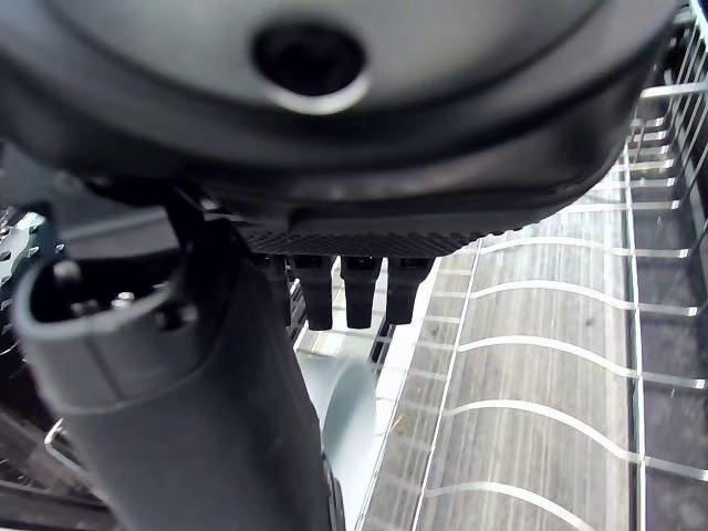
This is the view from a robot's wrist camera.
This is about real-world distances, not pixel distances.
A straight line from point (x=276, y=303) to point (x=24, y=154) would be 48 mm long.
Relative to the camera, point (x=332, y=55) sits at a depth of 43 mm.
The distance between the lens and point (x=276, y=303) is 75 mm.
